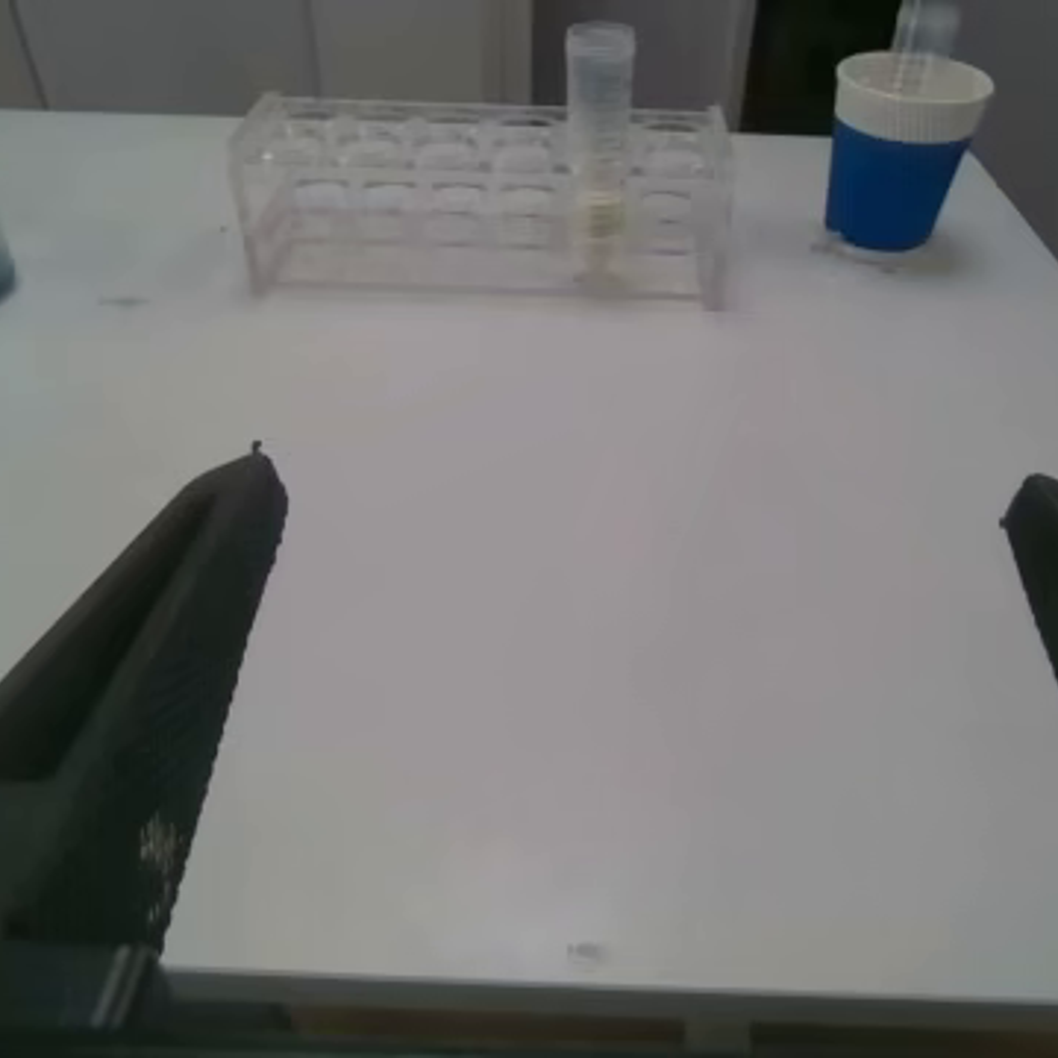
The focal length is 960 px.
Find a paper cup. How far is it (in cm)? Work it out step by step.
Position in the image: (903, 133)
Opposite edges: (834, 150), (960, 161)
Apparent size = √((960 - 834)² + (161 - 150)²) = 126 px
Actual size ≈ 6.3 cm
Depth = focal length · actual size / apparent size = 960 · 6.3 / 126 = 48.0 cm
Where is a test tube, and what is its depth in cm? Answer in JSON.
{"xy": [603, 57], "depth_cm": 42.6}
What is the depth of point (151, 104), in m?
1.356
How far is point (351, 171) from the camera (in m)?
0.447
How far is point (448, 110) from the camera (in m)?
0.494
